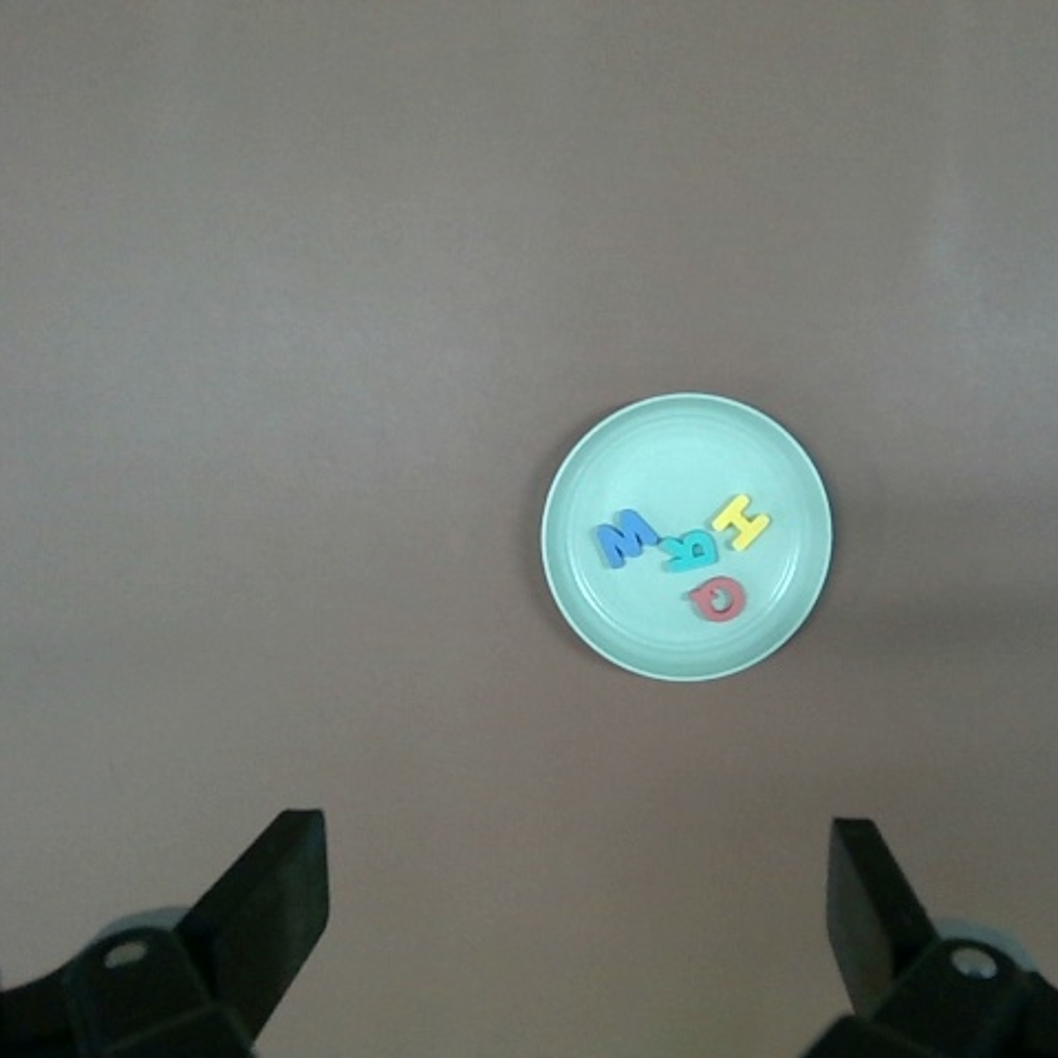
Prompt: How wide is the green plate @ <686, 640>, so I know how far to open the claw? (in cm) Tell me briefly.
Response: The real width of the green plate @ <686, 640> is roughly 20.1 centimetres.

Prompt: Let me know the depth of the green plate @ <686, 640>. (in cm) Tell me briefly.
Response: The estimated depth of the green plate @ <686, 640> from the camera is 61.8 centimetres.

